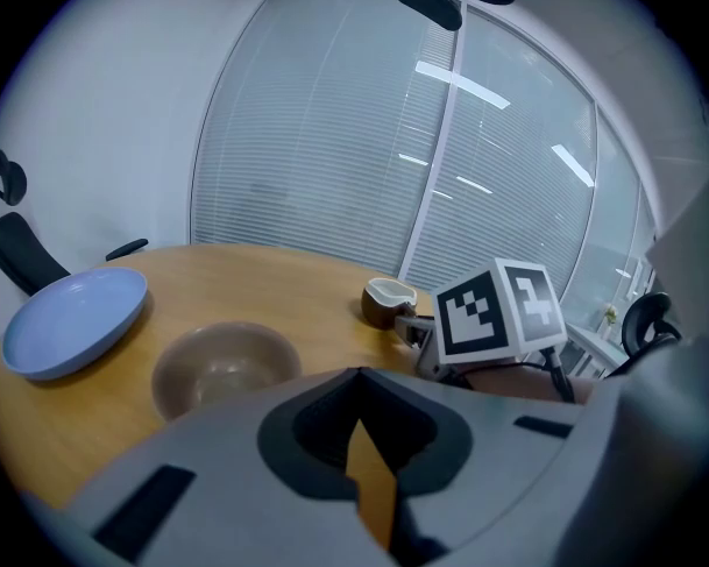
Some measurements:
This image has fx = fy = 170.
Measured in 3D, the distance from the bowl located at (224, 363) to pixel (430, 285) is seventy-three centimetres.
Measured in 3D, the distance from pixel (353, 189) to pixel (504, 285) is sixty-three centimetres.
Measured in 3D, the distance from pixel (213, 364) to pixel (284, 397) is thirteen centimetres.
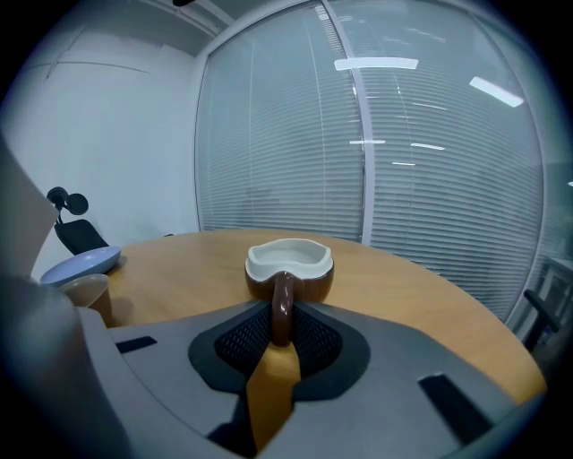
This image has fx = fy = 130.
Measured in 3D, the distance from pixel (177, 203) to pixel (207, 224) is thirty-five centimetres.
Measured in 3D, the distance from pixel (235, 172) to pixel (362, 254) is sixty-nine centimetres.
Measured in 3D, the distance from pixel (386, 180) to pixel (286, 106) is fifty-one centimetres.
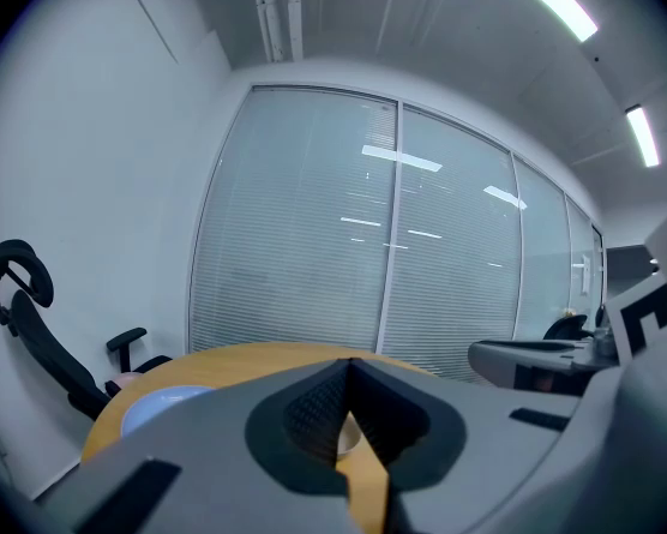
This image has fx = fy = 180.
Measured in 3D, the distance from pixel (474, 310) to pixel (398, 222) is seventy-one centimetres.
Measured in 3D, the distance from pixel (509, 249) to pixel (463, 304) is fifty-six centimetres.
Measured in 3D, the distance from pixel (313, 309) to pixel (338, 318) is thirteen centimetres.
